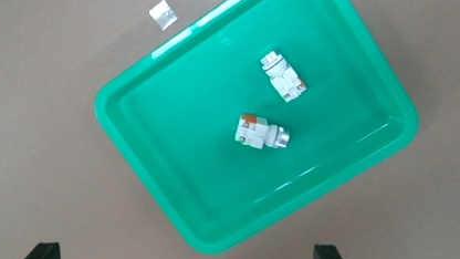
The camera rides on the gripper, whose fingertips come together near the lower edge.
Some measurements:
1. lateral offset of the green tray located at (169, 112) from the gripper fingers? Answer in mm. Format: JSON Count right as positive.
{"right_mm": -50}
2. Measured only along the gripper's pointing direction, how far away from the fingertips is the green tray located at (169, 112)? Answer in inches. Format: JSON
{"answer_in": 15.4}
